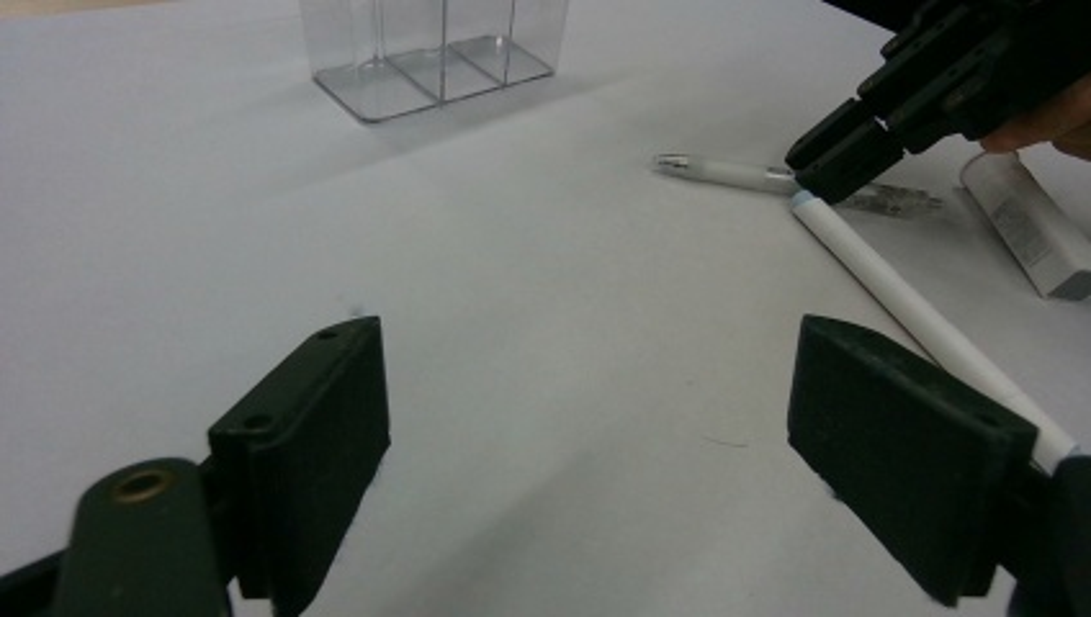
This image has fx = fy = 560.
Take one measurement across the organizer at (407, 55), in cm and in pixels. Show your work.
Real size ≈ 13.2 cm
Edges: (312, 61), (557, 61)
Size in the image = 557 - 312 = 245 px
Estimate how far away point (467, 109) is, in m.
0.289
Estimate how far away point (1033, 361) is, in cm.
22.1
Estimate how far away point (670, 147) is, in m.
0.293
